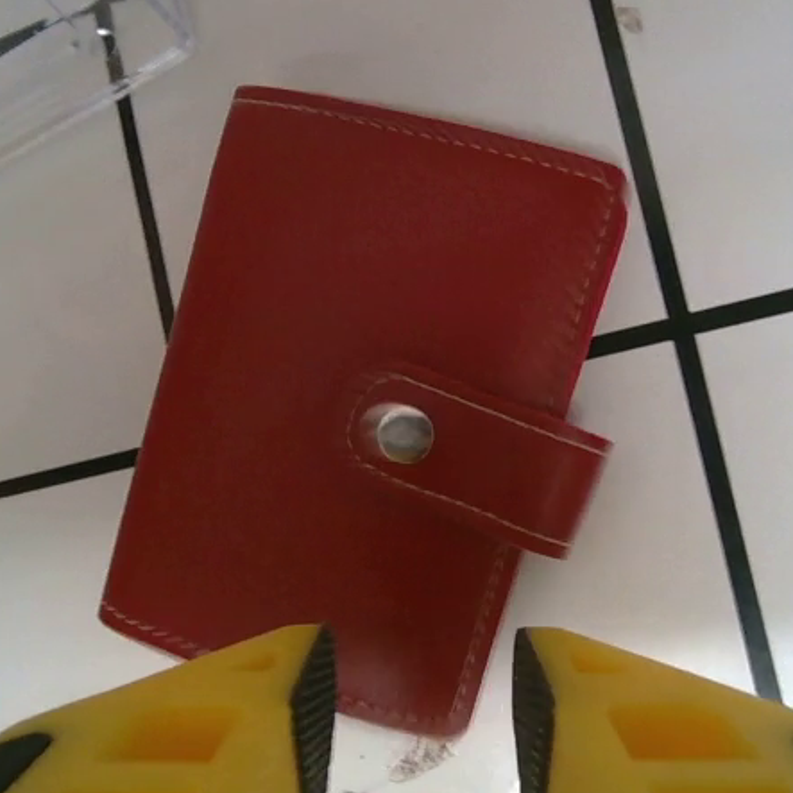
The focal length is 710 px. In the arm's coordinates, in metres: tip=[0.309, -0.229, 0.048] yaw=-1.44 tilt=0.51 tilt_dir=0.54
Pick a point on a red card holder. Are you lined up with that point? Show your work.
Red card holder: pixel (364, 434)
Where the gripper would land: (460, 598)
Gap right in the image: about -0.015 m
Gap up in the image: about 0.028 m
Image right, in the arm's axes = (cos(yaw), sin(yaw)) = (cos(-1.44), sin(-1.44)) = (0.130, -0.991)
Image up, in the arm's axes = (-sin(yaw), cos(yaw)) = (0.991, 0.130)
Move = gap right * image right + gap up * image up = -0.015 * (0.130, -0.991) + 0.028 * (0.991, 0.130) = (0.026, 0.019) m
Target = tip + move = (0.309, -0.229) + (0.026, 0.019) = (0.335, -0.210) m
Length of the move = sqrt(0.026^2 + 0.019^2) = 0.032 m
Lined up (within 0.02 m)? 0.032 >= 0.02, so no
